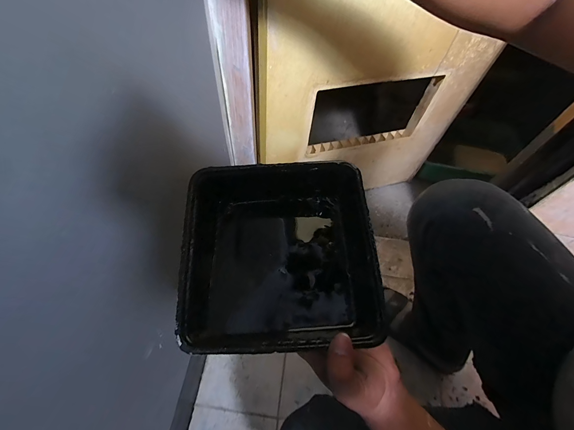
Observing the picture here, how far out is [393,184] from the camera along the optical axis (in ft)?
3.571

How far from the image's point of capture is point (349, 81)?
0.600 metres

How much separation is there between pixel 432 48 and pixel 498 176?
0.334 meters

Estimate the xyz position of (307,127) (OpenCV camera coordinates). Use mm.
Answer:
(53, -222, 683)

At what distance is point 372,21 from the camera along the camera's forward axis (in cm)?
50.8

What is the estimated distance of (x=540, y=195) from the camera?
57.5 centimetres

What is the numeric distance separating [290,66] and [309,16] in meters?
0.087

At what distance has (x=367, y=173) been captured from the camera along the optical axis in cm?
96.4

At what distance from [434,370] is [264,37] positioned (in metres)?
0.870

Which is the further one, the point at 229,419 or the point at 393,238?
the point at 393,238

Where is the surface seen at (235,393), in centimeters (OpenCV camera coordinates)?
(-12.4, 43.2, 64.9)

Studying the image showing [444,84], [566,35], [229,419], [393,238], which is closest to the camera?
[566,35]

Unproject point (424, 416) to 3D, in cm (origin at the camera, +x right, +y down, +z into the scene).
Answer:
(14.6, 21.4, 28.4)

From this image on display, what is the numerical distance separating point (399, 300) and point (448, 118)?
0.571 metres

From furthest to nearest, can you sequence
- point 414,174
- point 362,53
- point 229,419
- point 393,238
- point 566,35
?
point 414,174, point 393,238, point 229,419, point 362,53, point 566,35

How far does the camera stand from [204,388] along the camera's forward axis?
0.651m

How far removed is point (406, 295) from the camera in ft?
2.589

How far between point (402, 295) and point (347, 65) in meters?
0.629

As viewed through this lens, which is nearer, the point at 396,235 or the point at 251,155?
the point at 251,155

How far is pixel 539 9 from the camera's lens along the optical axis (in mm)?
276

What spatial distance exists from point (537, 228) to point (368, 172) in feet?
2.007

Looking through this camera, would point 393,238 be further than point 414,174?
No

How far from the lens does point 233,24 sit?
421mm
